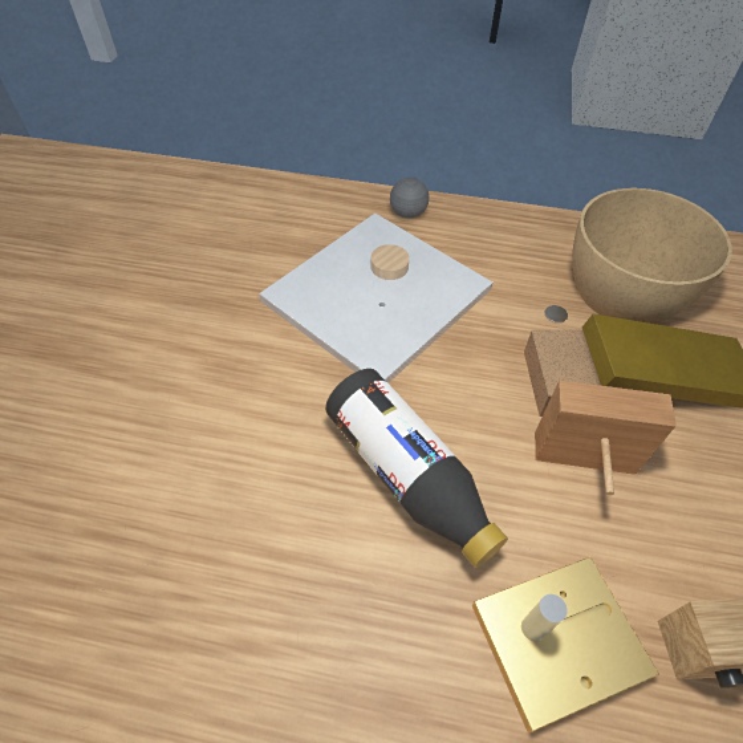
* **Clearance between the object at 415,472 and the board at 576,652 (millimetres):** 19
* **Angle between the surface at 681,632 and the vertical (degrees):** 0
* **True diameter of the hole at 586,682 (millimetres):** 7
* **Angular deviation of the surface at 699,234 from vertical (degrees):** 6
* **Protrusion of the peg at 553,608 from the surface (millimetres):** 49
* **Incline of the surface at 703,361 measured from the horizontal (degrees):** 14
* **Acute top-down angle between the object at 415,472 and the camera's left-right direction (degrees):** 53
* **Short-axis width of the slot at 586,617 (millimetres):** 8
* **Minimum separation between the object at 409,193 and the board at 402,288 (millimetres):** 15
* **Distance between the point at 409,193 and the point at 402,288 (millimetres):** 117
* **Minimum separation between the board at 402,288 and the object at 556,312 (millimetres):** 56
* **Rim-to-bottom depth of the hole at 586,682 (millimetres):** 7
